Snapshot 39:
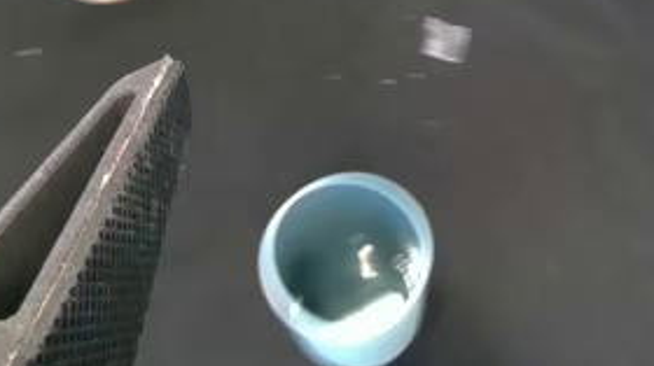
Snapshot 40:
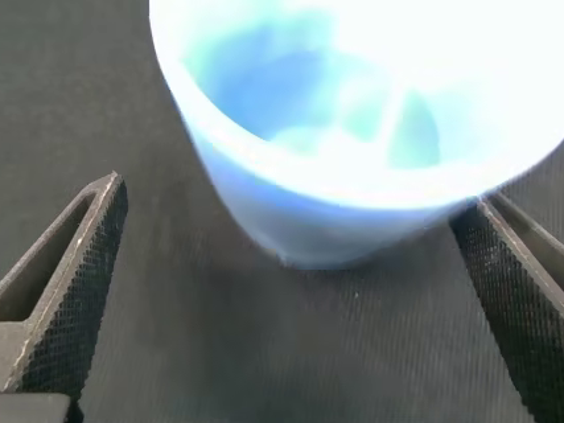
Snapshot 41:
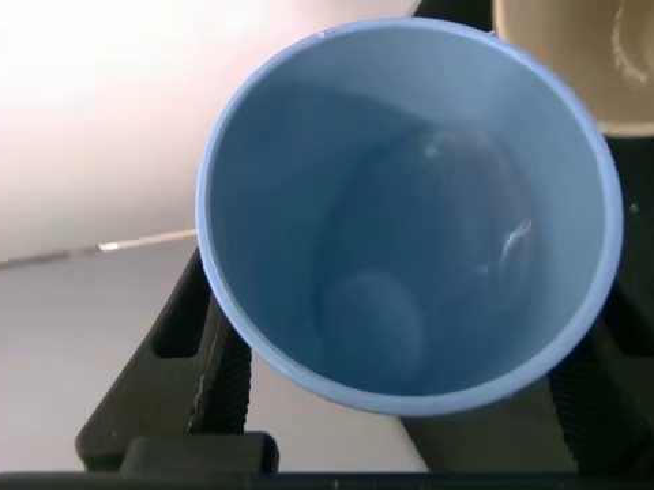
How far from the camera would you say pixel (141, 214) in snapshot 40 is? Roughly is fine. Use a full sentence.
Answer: The camera sees pixel (141, 214) in snapshot 40 at a depth of 16 cm.
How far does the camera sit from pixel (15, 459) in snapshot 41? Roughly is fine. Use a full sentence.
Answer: The distance from the camera to pixel (15, 459) in snapshot 41 is 26 cm.
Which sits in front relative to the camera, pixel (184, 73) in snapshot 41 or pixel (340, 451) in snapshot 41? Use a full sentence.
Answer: Weighing pixel (184, 73) in snapshot 41 against pixel (340, 451) in snapshot 41 for camera distance, the nearer is pixel (184, 73) in snapshot 41.
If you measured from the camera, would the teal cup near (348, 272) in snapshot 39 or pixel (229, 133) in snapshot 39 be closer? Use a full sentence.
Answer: In the depth comparison of the teal cup near (348, 272) in snapshot 39 and pixel (229, 133) in snapshot 39, the closer one is the teal cup near (348, 272) in snapshot 39.
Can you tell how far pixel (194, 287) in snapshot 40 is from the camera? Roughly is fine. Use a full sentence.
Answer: The distance from the camera to pixel (194, 287) in snapshot 40 is 15 cm.
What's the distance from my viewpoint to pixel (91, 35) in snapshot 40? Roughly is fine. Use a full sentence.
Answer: The camera sees pixel (91, 35) in snapshot 40 at a depth of 19 cm.
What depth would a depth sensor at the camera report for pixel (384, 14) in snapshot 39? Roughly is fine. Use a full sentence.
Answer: The estimated depth of pixel (384, 14) in snapshot 39 from the camera is 49 cm.
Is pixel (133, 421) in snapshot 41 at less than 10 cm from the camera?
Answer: Yes.
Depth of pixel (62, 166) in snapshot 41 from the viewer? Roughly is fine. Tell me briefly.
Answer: The depth at pixel (62, 166) in snapshot 41 is 27 cm.
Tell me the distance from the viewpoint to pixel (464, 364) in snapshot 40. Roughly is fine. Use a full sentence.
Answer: The distance from the camera to pixel (464, 364) in snapshot 40 is 14 cm.
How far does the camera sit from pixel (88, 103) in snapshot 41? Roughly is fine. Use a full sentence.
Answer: Pixel (88, 103) in snapshot 41 has a depth from the camera of 25 cm.
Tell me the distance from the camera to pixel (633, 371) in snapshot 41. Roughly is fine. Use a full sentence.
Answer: Seen from the camera, pixel (633, 371) in snapshot 41 lies at a depth of 7 cm.
